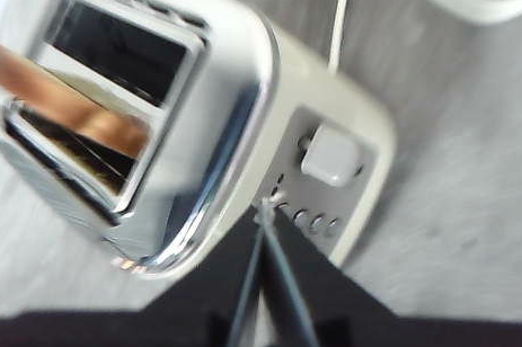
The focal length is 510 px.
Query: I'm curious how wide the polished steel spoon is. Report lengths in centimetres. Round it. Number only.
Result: no polished steel spoon in this image
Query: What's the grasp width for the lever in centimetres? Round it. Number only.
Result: 3
